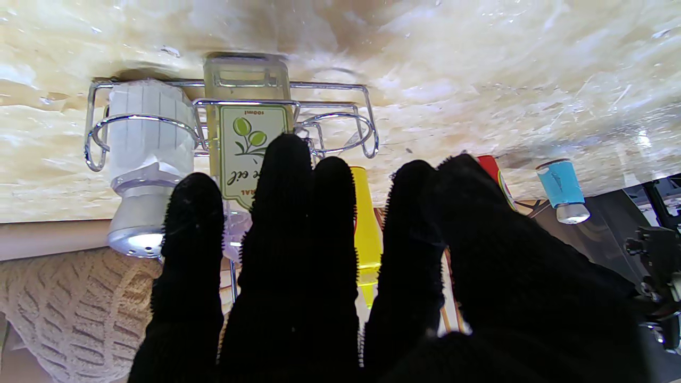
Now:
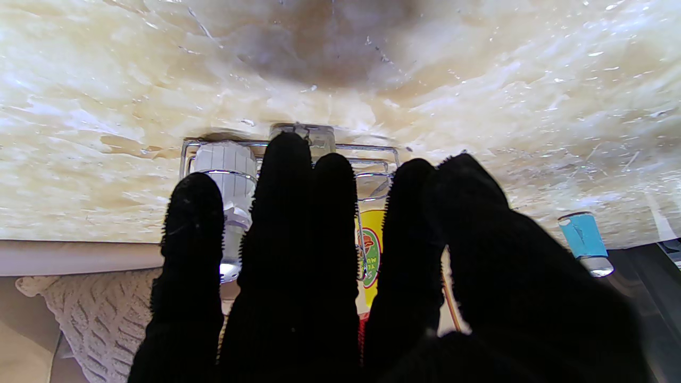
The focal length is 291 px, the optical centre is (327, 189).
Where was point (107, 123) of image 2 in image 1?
out of view
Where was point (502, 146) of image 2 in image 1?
[487, 81]
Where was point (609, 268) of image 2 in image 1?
[586, 214]
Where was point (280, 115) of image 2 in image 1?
[212, 40]
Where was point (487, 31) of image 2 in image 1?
out of view
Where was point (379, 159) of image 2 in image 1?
[347, 102]
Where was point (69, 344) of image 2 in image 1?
[19, 334]
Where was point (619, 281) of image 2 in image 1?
[587, 228]
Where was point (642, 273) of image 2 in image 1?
[609, 218]
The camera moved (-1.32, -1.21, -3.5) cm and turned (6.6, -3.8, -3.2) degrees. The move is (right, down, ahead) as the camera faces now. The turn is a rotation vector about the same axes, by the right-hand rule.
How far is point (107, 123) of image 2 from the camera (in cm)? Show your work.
Same point in image 1: out of view, so can't triangulate
Depth by eye ≈ 18.9 cm
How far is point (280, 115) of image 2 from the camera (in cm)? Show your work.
Same point in image 1: (212, 40)
Lens distortion: small
With the camera's turn undone = (212, 40) rotated by (-6.6, 3.8, 3.2) degrees = (246, 78)
Shift in y = 78 - 115 = -37 px
Pixels from centre = 78 - 189 = -111 px
Depth = (focal length × move down - pixels from centre × move ahead) / shift = (291 × (-1.21) - (-111) × (-3.5)) / (-37) = (-352.11 - 388.5) / (-37) = -740.61 / (-37) = 20.0 cm
